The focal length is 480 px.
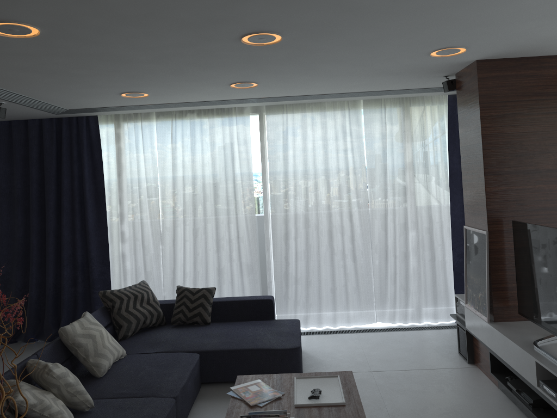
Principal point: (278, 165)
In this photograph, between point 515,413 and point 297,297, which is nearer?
point 515,413

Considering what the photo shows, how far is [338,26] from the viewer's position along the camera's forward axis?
2778mm

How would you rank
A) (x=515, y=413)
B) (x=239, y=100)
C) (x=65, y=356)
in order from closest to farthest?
(x=515, y=413) → (x=65, y=356) → (x=239, y=100)

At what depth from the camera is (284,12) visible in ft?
8.16

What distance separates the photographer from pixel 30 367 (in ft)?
9.94

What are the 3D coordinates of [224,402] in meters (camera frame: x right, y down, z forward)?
(-0.42, 1.82, 3.71)

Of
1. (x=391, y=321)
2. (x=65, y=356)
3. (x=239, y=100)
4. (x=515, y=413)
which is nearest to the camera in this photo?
(x=515, y=413)

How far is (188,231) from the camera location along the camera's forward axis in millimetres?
5590

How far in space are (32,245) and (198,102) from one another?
8.44ft

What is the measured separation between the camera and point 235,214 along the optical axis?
18.1 feet

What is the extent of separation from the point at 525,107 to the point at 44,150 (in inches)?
196

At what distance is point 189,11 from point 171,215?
3.58 meters

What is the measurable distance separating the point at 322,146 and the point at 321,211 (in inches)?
29.4

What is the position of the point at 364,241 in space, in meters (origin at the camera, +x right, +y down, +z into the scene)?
(0.97, 0.85, 5.43)

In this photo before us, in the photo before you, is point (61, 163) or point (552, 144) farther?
point (61, 163)

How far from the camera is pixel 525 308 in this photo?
11.5 feet

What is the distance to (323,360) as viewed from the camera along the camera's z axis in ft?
14.7

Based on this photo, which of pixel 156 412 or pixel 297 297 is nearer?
pixel 156 412

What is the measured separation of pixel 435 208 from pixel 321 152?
4.73 ft

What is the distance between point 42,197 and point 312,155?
10.4 ft

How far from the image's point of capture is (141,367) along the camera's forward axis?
3660 millimetres

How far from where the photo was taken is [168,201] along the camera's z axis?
221 inches

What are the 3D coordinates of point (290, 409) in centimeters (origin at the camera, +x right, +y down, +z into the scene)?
(7, 143, 283)
